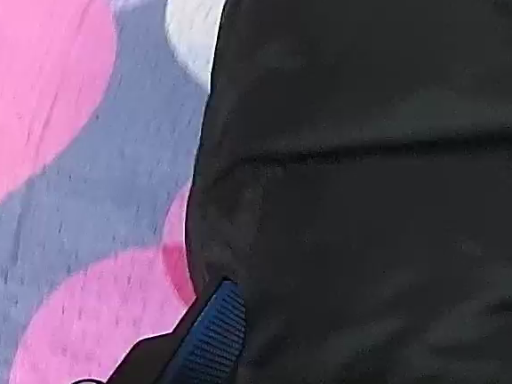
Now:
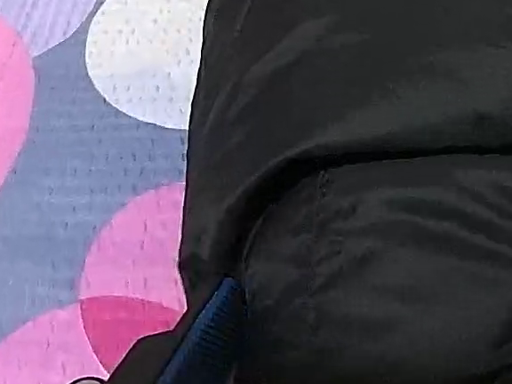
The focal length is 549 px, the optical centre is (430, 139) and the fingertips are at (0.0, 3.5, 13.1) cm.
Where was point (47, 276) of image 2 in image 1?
[130, 219]
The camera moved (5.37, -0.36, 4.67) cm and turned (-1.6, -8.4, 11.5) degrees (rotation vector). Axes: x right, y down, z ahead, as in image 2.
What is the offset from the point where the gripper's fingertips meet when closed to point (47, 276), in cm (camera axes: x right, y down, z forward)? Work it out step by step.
Match in image 1: (130, 219)
Lens distortion: too large to triangulate
Depth by eye ≈ 14.9 cm
Right of the camera ≈ -13.0 cm
Down from the camera ≈ 4.7 cm
Offset = (right, down, depth) - fingertips = (-13.0, 4.7, 14.9) - (0.0, 3.5, 13.1) = (-13.0, 1.2, 1.8) cm
Between the fingers? no
